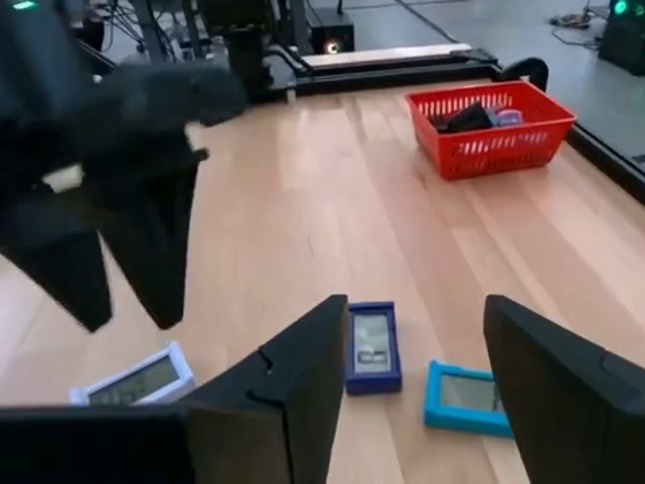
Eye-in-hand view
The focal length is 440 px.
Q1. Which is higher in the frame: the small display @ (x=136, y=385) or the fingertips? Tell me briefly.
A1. In the frame, the fingertips appear higher than the small display @ (x=136, y=385).

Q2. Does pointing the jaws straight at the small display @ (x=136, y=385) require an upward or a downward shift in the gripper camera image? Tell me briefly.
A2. Down, toward the small display @ (x=136, y=385).

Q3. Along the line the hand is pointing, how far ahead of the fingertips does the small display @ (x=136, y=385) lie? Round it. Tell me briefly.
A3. That'd be 12 centimetres.

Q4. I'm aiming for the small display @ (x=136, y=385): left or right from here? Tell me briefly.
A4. For the small display @ (x=136, y=385), it's left.

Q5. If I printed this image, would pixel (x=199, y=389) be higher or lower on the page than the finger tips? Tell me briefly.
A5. Pixel (x=199, y=389) is lower in the image.

